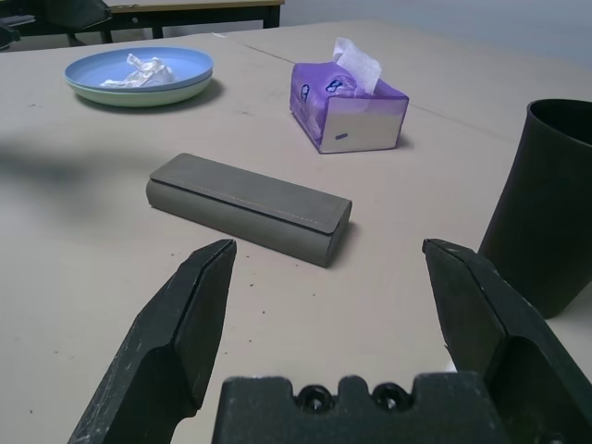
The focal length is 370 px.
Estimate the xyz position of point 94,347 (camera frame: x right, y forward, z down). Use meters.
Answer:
(-0.100, 0.188, 0.066)

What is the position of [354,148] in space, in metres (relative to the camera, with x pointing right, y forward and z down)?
(0.071, 0.397, -0.077)

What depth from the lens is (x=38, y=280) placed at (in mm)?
220

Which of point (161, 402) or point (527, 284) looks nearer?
point (161, 402)

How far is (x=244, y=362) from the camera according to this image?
0.19m

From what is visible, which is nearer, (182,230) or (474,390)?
(474,390)

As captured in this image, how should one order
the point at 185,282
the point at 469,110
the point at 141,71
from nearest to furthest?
the point at 185,282 → the point at 141,71 → the point at 469,110

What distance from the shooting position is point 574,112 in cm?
21.6

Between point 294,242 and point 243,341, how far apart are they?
7.9cm

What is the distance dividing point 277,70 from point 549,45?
35.56 inches

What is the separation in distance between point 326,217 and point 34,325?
0.18 m

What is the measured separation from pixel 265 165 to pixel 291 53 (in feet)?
1.57

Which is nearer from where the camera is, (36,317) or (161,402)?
(161,402)

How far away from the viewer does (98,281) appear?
0.22 meters

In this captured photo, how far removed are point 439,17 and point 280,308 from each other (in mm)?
1427

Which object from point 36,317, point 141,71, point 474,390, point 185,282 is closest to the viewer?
point 474,390

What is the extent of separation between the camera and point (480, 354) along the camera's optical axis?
0.279 feet

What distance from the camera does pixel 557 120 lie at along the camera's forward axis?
0.22 meters

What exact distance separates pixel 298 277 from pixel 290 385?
0.593ft

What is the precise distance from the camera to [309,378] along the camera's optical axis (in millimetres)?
185

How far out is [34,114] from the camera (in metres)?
0.41

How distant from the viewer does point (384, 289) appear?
0.786 feet

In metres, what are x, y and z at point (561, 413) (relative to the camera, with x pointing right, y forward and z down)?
(0.049, 0.065, 0.035)
